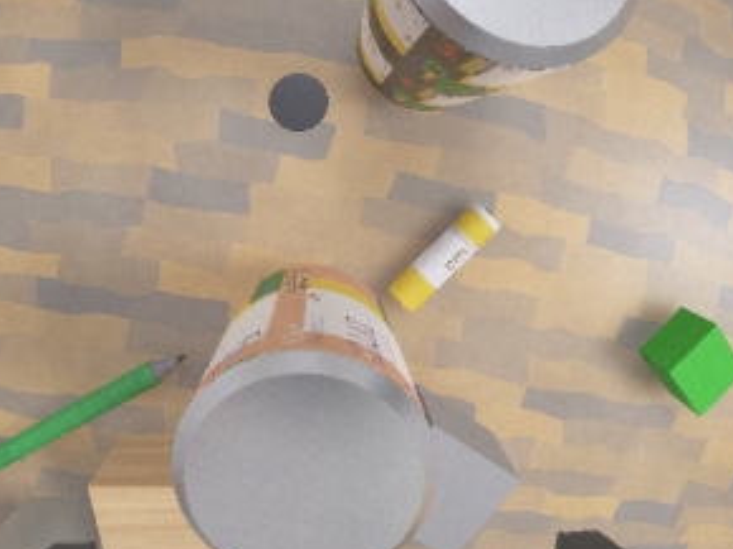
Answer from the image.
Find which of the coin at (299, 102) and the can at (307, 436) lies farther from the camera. The coin.
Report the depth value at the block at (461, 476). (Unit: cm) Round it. 23 cm.
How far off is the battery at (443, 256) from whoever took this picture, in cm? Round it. Around 24 cm.
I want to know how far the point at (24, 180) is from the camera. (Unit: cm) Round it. I'd say 24 cm.
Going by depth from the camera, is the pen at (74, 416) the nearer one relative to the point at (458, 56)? no
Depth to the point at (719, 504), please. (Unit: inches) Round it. Roughly 12 in from the viewpoint.
